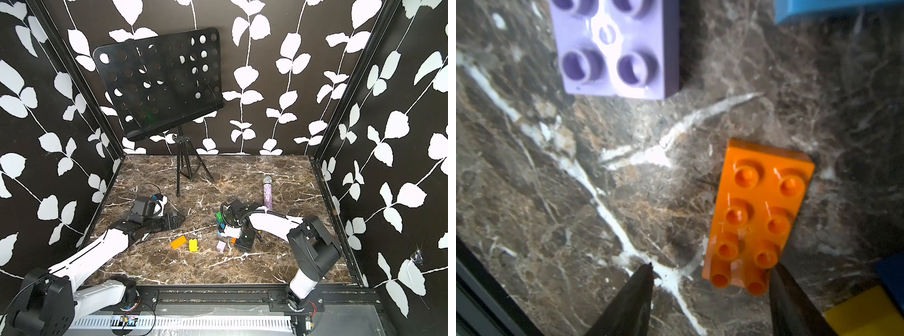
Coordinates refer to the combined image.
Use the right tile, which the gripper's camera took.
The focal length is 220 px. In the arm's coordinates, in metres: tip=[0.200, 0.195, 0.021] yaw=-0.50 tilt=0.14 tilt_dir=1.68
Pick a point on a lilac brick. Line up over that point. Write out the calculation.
Lilac brick: pixel (611, 28)
Going straight down, the gripper lands at: (708, 273)
Offset right in the image ~ -0.026 m
Offset up in the image ~ 0.089 m
Image right, in the arm's axes = (cos(yaw), sin(yaw)) = (cos(-0.50), sin(-0.50)) = (0.878, -0.479)
Image up, in the arm's axes = (-sin(yaw), cos(yaw)) = (0.479, 0.878)
Move = offset right * image right + offset up * image up = -0.026 * (0.878, -0.479) + 0.089 * (0.479, 0.878) = (0.020, 0.091) m
Goal = tip + move = (0.200, 0.195) + (0.020, 0.091) = (0.220, 0.286) m
Distance to move = sqrt(0.020**2 + 0.091**2) = 0.093 m
Lined up to begin with (within 0.02 m)? 0.093 >= 0.02, so no
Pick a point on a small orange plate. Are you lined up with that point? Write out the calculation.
Small orange plate: pixel (759, 217)
Going straight down, the gripper lands at: (708, 273)
Offset right in the image ~ 0.020 m
Offset up in the image ~ 0.029 m
Image right, in the arm's axes = (cos(yaw), sin(yaw)) = (cos(-0.50), sin(-0.50)) = (0.878, -0.479)
Image up, in the arm's axes = (-sin(yaw), cos(yaw)) = (0.479, 0.878)
Move = offset right * image right + offset up * image up = 0.020 * (0.878, -0.479) + 0.029 * (0.479, 0.878) = (0.031, 0.016) m
Goal = tip + move = (0.200, 0.195) + (0.031, 0.016) = (0.231, 0.211) m
Distance to move = sqrt(0.031**2 + 0.016**2) = 0.035 m
Lined up (within 0.02 m)? 0.035 >= 0.02, so no
